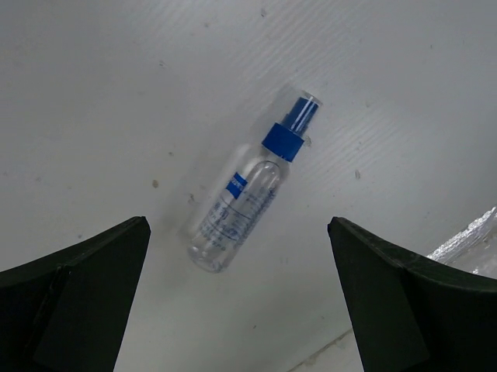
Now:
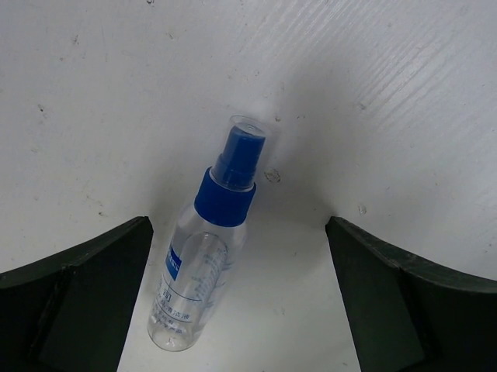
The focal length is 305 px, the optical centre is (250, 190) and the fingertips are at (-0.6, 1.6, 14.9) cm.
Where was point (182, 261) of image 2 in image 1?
[248, 182]
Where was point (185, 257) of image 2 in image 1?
[250, 180]
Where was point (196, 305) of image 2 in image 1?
[245, 223]
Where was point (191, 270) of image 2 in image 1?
[251, 191]
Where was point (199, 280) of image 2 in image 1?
[255, 199]
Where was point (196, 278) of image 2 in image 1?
[254, 197]
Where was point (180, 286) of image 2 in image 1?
[239, 204]
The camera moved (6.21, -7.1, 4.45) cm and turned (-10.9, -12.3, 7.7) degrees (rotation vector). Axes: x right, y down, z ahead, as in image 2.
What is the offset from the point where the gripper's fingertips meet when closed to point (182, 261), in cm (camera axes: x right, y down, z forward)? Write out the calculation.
In image 1: (248, 182)
Lens distortion: small
Without the rotation = (248, 182) rotated by (10.9, 12.3, -7.7) degrees = (310, 118)
Shift in y = 118 - 261 = -143 px
Pixels from centre = 118 - 190 = -72 px
Depth = (focal length · move down - pixels from centre · move ahead) / shift = (305 · (-7.1) - (-72) · 4.45) / (-143) = (-2165.5 - (-320.4)) / (-143) = -1845.1 / (-143) = 12.9 cm
Right of the camera = (x - centre x) · depth / focal length = (182 - 250) · 12.9 / 305 = -2.9 cm
Down from the camera = (y - centre y) · depth / focal length = (261 - 190) · 12.9 / 305 = 3.0 cm
Offset = (right, down, depth) - fingertips = (-2.9, 3.0, 12.9) - (-0.6, 1.6, 14.9) = (-2.3, 1.4, -2.0) cm
Is that point where the fingertips would close? maybe
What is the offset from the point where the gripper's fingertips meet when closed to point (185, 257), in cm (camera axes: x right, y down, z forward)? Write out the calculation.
In image 1: (250, 180)
Lens distortion: small
Without the rotation = (250, 180) rotated by (10.9, 12.3, -7.7) degrees = (312, 115)
Shift in y = 115 - 257 = -142 px
Pixels from centre = 115 - 190 = -75 px
Depth = (focal length · move down - pixels from centre · move ahead) / shift = (305 · (-7.1) - (-75) · 4.45) / (-142) = (-2165.5 - (-333.75)) / (-142) = -1831.75 / (-142) = 12.9 cm
Right of the camera = (x - centre x) · depth / focal length = (185 - 250) · 12.9 / 305 = -2.7 cm
Down from the camera = (y - centre y) · depth / focal length = (257 - 190) · 12.9 / 305 = 2.8 cm
Offset = (right, down, depth) - fingertips = (-2.7, 2.8, 12.9) - (-0.6, 1.6, 14.9) = (-2.1, 1.2, -2.0) cm
Is that point where the fingertips would close? maybe
